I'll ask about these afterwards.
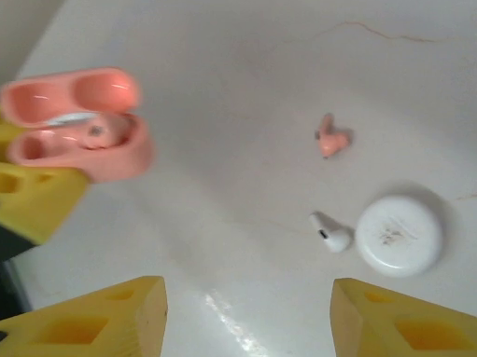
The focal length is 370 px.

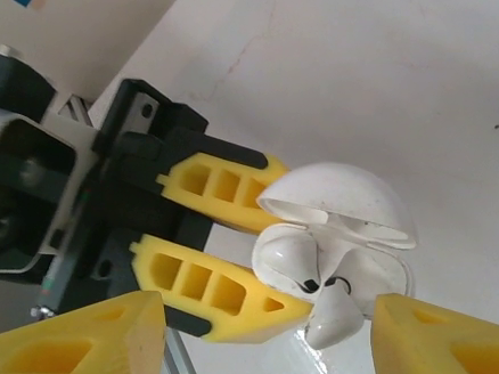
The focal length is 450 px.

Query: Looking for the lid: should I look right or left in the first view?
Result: Left
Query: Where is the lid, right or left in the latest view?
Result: Right
